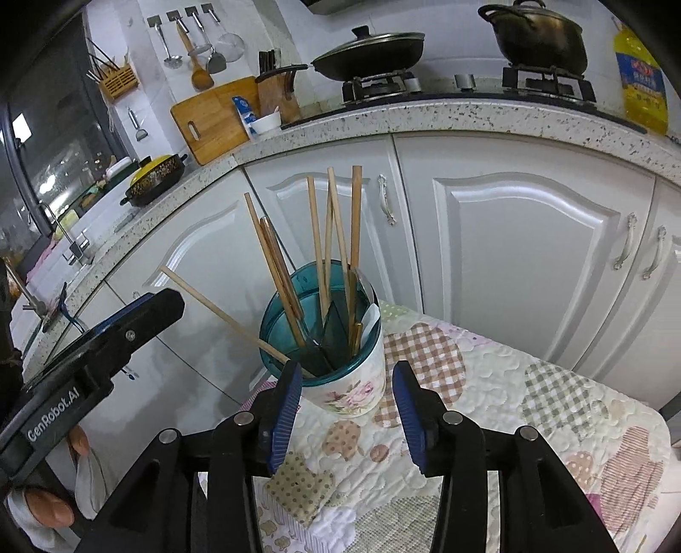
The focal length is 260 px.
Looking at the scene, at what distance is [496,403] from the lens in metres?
0.238

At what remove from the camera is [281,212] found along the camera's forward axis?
0.687 m

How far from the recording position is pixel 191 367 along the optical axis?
0.638 m

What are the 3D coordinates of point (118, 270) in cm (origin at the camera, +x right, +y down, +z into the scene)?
(-50.2, -7.1, 42.5)

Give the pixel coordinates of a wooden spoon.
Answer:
[197, 60]

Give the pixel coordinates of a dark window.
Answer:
(51, 127)

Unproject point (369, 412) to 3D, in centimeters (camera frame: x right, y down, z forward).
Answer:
(3.0, 12.9, 28.5)

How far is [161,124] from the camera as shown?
28.28 inches

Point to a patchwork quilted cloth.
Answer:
(531,403)

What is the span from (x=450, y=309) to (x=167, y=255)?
2.284 feet

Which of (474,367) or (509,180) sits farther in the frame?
(509,180)

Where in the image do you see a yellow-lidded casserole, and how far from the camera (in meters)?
(155, 181), 0.644 meters

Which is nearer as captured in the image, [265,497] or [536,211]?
[265,497]

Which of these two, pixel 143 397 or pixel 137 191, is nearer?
pixel 143 397

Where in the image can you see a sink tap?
[72,242]

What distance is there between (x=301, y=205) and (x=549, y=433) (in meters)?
0.660

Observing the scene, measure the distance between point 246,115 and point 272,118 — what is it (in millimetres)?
132

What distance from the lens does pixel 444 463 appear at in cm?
6.4

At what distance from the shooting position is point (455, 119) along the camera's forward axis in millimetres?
264

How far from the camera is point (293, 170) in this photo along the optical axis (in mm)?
538

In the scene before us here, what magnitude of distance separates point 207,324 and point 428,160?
0.662 m

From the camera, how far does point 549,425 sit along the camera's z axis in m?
0.194
